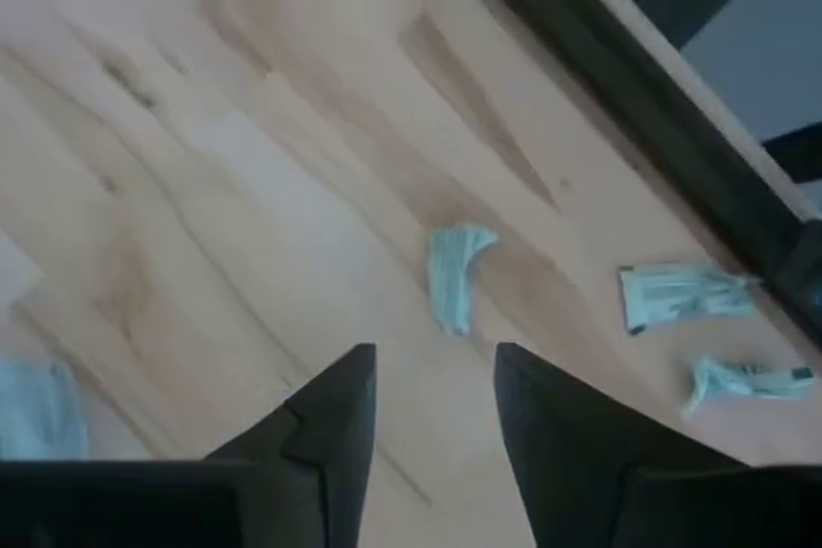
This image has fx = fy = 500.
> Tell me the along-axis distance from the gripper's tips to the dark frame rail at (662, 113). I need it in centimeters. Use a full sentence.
Counting only the direction the gripper points, the dark frame rail at (662, 113) is ahead of the jaw tips by 12.5 cm.
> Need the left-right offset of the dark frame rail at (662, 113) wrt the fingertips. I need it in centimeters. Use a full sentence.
For the fingers to line up with the dark frame rail at (662, 113), the hand should shift 10.5 cm to the right.
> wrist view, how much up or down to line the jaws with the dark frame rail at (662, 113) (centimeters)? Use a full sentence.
The up/down move of the end effector in its own frame that lines it up with the dark frame rail at (662, 113) is 4.7 cm up.
